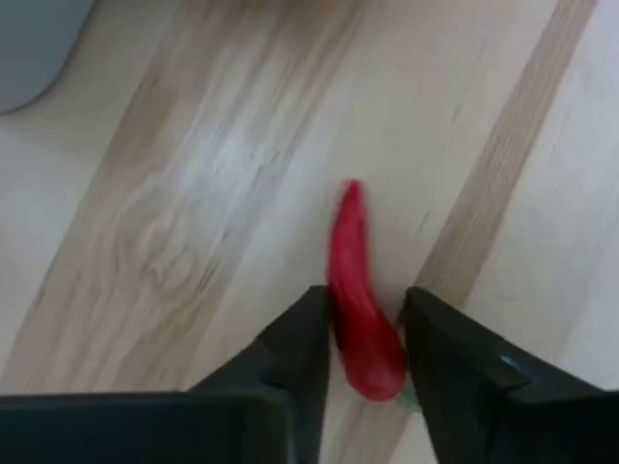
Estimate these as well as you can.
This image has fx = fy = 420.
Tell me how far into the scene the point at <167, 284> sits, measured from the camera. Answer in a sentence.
The camera is 115 mm from the point at <167, 284>.
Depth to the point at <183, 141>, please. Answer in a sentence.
I'd say 114 mm.
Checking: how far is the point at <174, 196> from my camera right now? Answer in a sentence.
The depth is 114 mm.
